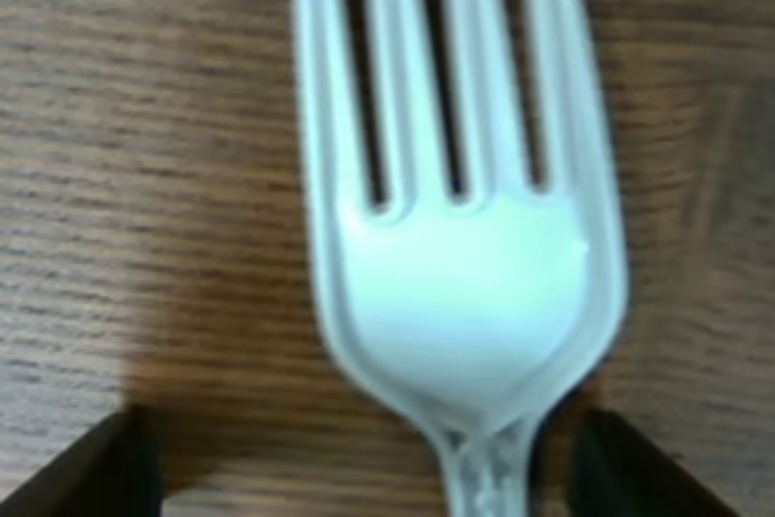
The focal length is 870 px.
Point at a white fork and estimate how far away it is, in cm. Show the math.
Pixel: (467, 278)
Opposite edges: (311, 209), (612, 170)
Apparent size = √((612 - 311)² + (209 - 170)²) = 304 px
Physical size ≈ 3.0 cm
Depth = focal length × physical size / apparent size = 870 × 3.0 / 304 = 8.6 cm
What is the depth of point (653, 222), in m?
0.089
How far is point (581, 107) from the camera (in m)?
0.084
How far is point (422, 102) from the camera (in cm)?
8.2
